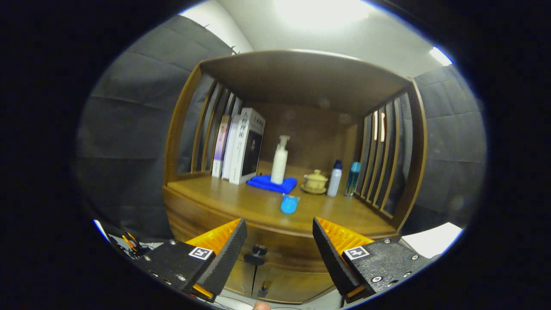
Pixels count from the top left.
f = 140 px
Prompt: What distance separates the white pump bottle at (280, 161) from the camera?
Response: 45.9 cm.

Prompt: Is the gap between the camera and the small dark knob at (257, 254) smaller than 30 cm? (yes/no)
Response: Yes.

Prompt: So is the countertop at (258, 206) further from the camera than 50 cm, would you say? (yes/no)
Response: No.

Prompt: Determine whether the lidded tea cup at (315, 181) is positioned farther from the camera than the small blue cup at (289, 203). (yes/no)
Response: Yes.

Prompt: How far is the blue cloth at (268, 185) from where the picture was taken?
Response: 41.2 cm.

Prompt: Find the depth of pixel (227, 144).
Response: 42.9 cm.

